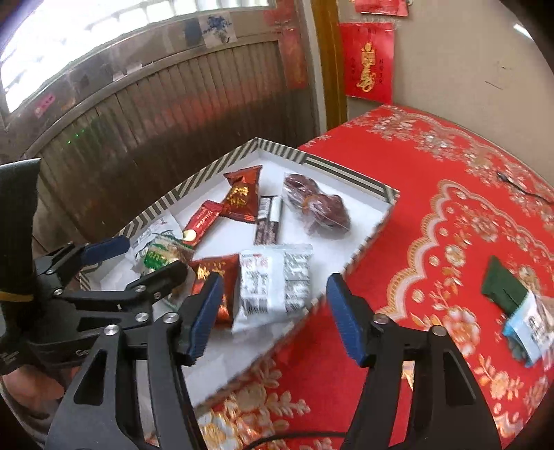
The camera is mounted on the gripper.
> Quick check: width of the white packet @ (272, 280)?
Looks like 2.2 inches.
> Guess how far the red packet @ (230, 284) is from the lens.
That's 6.7 inches.
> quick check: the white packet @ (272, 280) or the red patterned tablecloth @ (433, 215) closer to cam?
Going with the white packet.
